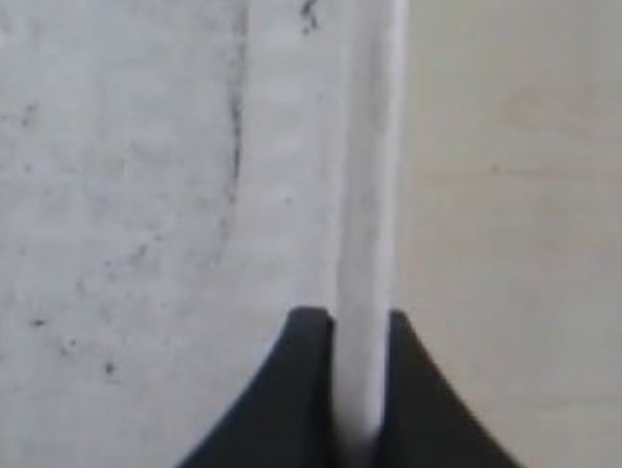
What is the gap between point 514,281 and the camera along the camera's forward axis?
178 mm

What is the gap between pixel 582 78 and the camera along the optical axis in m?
0.17

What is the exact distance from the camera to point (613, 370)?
0.18 m

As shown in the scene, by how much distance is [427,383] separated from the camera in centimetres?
9.7

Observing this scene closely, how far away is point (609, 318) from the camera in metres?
0.18

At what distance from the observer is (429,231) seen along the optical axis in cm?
17.6

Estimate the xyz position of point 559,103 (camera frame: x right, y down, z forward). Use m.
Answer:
(0.045, -0.024, 0.171)

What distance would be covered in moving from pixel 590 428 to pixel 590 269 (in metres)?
0.03

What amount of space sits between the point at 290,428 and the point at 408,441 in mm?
11

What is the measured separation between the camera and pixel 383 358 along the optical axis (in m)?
0.10

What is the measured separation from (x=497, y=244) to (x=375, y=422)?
90mm

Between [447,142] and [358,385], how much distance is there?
0.249 ft

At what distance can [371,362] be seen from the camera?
0.338ft

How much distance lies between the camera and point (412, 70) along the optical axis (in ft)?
0.56

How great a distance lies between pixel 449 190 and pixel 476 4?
0.110ft

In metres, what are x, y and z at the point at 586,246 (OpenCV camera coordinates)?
(0.051, 0.002, 0.177)

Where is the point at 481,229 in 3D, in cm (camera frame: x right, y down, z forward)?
(3.1, -0.1, 17.5)
